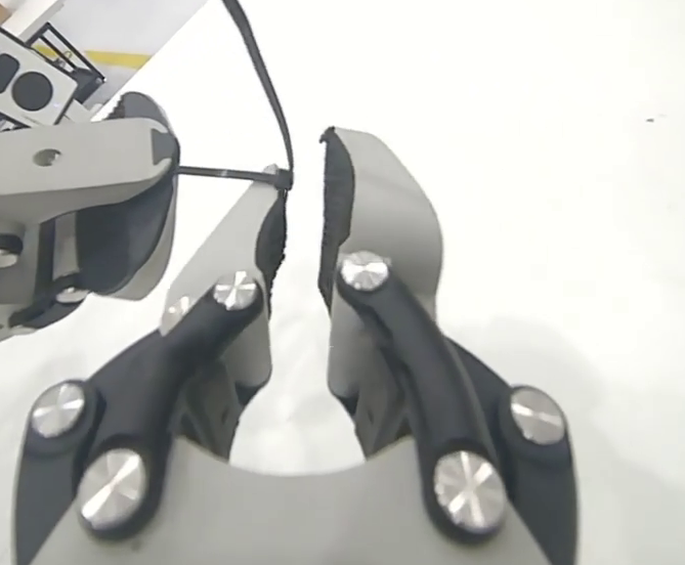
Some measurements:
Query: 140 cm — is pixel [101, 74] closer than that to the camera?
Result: No.
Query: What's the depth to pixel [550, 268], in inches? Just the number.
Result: 9.2
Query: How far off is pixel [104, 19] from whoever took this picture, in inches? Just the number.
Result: 93.7
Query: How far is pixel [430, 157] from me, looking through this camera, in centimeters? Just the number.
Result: 28.8
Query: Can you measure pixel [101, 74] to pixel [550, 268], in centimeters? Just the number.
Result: 245.6
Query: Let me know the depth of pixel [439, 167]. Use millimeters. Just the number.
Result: 283
